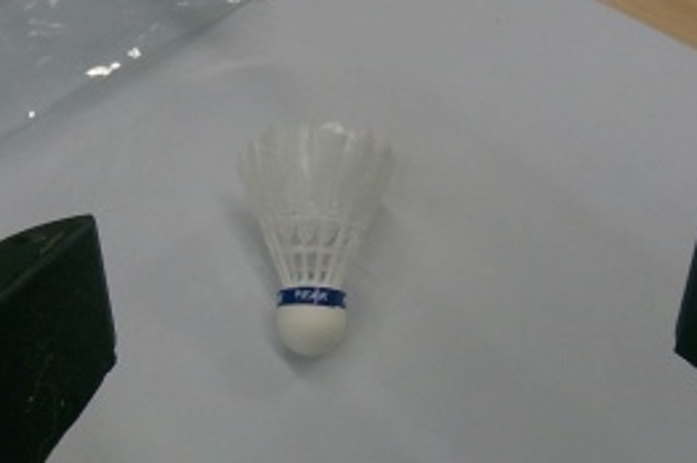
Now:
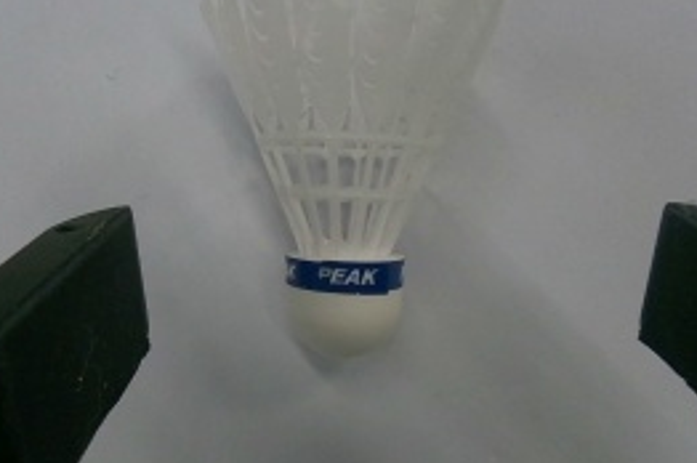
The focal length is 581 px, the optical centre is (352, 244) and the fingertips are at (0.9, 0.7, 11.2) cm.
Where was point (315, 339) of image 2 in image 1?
[291, 337]
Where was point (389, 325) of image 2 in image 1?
[337, 329]
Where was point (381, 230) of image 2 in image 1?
[331, 271]
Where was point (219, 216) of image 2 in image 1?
[237, 286]
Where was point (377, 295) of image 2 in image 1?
[329, 306]
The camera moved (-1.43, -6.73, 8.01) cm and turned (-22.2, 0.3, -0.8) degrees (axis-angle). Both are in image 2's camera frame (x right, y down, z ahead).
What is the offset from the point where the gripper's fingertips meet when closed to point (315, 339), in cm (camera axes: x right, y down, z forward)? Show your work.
Match in image 1: (291, 337)
Lens distortion: small
With the camera's turn undone = (291, 337) rotated by (22.2, -0.3, 0.8) degrees = (287, 108)
Parallax in y = 108 - 339 = -231 px
Pixels from centre = 108 - 244 = -136 px
Depth = (focal length × move down - pixels from centre × move ahead) / parallax = (581 × (-6.73) - (-136) × 8.01) / (-231) = (-3910.13 - (-1089.36)) / (-231) = -2820.77 / (-231) = 12.2 cm
Right of the camera = (x - centre x) × depth / focal length = (315 - 352) × 12.2 / 581 = -0.8 cm
Down from the camera = (y - centre y) × depth / focal length = (339 - 244) × 12.2 / 581 = 2.0 cm
Offset = (right, down, depth) - fingertips = (-0.8, 2.0, 12.2) - (0.9, 0.7, 11.2) = (-1.7, 1.3, 1.0) cm
Between the fingers? maybe
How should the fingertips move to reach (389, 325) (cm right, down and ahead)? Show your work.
Match in image 1: (337, 329)
Lens distortion: small
With the camera's turn undone = (337, 329) rotated by (22.2, -0.3, 0.8) degrees = (334, 100)
Parallax in y = 100 - 325 = -225 px
Pixels from centre = 100 - 244 = -144 px
Depth = (focal length × move down - pixels from centre × move ahead) / parallax = (581 × (-6.73) - (-144) × 8.01) / (-225) = (-3910.13 - (-1153.44)) / (-225) = -2756.69 / (-225) = 12.3 cm
Right of the camera = (x - centre x) × depth / focal length = (389 - 352) × 12.3 / 581 = 0.8 cm
Down from the camera = (y - centre y) × depth / focal length = (325 - 244) × 12.3 / 581 = 1.7 cm
Offset = (right, down, depth) - fingertips = (0.8, 1.7, 12.3) - (0.9, 0.7, 11.2) = (-0.1, 1.0, 1.1) cm
Between the fingers? maybe
